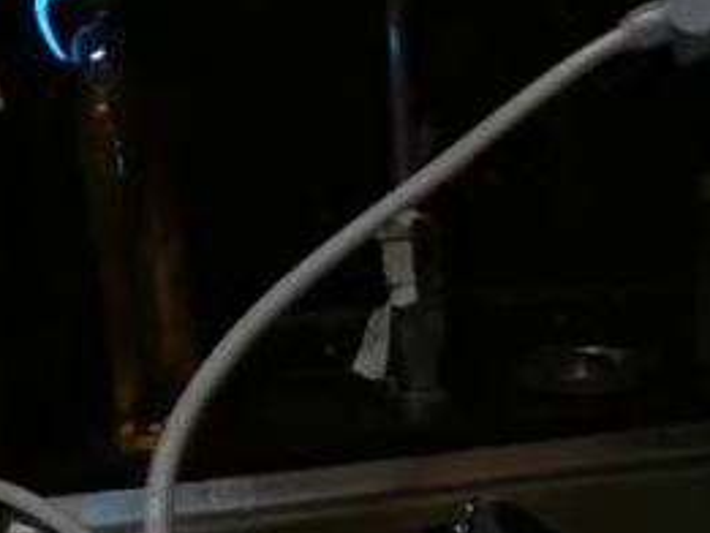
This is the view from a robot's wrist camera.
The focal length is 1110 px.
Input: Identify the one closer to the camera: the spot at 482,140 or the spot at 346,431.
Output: I'd say the spot at 482,140.
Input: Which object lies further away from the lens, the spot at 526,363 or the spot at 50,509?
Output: That's the spot at 526,363.
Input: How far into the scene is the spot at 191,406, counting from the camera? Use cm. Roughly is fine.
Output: Its depth is about 47 centimeters.
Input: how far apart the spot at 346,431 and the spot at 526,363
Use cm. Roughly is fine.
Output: Somewhere around 12 centimeters.
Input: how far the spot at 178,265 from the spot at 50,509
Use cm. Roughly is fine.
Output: Around 15 centimeters, point to point.
